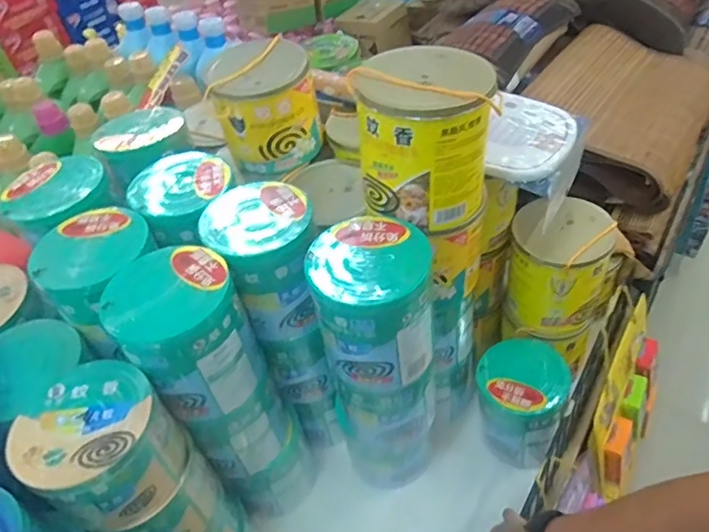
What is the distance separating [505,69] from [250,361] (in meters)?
0.863

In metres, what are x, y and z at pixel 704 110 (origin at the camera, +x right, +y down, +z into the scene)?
(0.752, -0.334, 1.177)

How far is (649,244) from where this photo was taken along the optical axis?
42.87 inches

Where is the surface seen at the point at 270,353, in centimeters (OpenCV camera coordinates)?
(-11.1, 11.6, 75.1)

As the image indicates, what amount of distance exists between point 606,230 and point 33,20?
7.717 ft

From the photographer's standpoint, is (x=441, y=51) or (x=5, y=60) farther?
(x=5, y=60)

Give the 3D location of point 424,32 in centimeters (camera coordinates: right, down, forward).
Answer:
(20.2, -66.9, 159.9)

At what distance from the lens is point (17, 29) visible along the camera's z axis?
2229 millimetres

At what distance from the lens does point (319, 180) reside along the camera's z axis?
80.1 centimetres

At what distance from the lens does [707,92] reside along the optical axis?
1217mm

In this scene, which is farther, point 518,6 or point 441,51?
point 518,6

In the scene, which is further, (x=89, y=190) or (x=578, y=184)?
(x=578, y=184)

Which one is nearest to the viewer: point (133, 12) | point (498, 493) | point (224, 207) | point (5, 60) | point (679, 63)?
point (224, 207)

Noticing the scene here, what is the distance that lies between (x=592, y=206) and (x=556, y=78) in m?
0.387

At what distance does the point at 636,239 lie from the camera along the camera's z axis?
1085mm

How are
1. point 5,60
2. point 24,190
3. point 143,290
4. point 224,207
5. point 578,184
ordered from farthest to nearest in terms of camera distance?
point 5,60
point 578,184
point 24,190
point 224,207
point 143,290

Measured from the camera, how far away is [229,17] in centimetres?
176.4

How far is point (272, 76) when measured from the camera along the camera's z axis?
29.87 inches

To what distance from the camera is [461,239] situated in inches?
25.94

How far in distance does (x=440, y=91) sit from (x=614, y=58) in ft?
2.657

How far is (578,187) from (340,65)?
518mm

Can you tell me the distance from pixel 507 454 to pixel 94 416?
602 mm

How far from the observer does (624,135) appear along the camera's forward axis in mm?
1011
